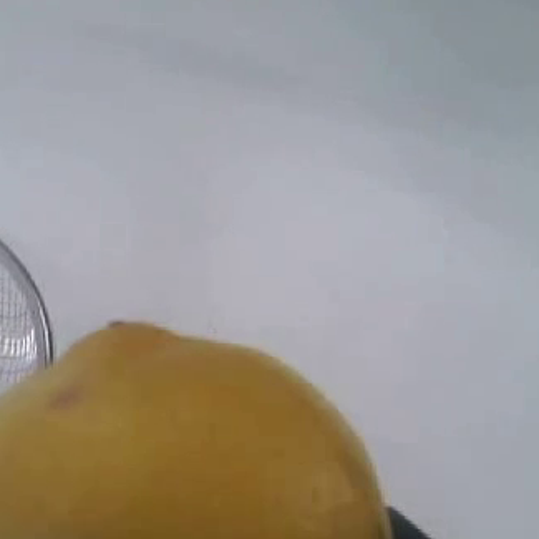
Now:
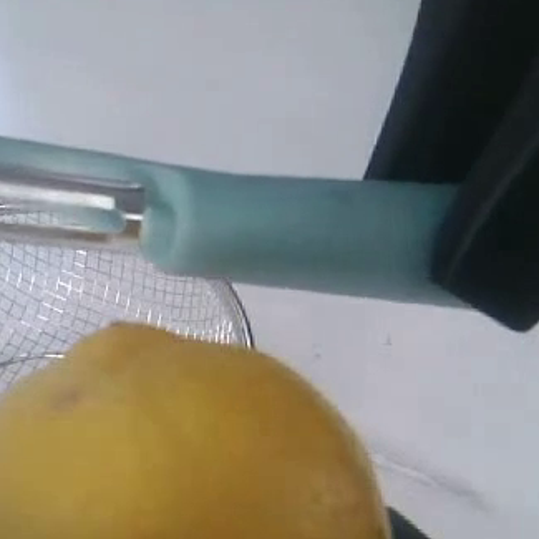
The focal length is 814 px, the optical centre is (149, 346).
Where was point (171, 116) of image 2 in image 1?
[9, 83]
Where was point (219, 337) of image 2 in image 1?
[24, 337]
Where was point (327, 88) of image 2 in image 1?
[168, 56]
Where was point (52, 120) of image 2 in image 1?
out of view
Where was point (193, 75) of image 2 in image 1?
[33, 37]
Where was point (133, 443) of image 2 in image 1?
moved
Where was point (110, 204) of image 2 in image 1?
moved
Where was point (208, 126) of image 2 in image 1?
[46, 95]
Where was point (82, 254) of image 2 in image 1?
out of view
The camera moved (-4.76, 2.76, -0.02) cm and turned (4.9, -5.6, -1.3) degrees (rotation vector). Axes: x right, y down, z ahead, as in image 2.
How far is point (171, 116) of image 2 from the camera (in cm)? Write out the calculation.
Match in image 1: (9, 83)
Lens distortion: small
Without the rotation = (9, 83) rotated by (-4.9, 5.6, 1.3) degrees = (97, 158)
Shift in x = 97 - 171 = -74 px
Pixels from centre = 97 - 149 = -52 px
Depth = (focal length * move right - pixels from centre * move ahead) / shift = (814 * (-4.76) - (-52) * (-0.02)) / (-74) = (-3874.64 - 1.04) / (-74) = -3875.68 / (-74) = 52.4 cm
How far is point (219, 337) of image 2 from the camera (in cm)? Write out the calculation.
Match in image 1: (24, 337)
Lens distortion: small
Without the rotation = (24, 337) rotated by (-4.9, 5.6, 1.3) degrees = (104, 405)
Shift in x = 104 - 219 = -115 px
Pixels from centre = 104 - 149 = -45 px
Depth = (focal length * move right - pixels from centre * move ahead) / shift = (814 * (-4.76) - (-45) * (-0.02)) / (-115) = (-3874.64 - 0.9) / (-115) = -3875.54 / (-115) = 33.7 cm
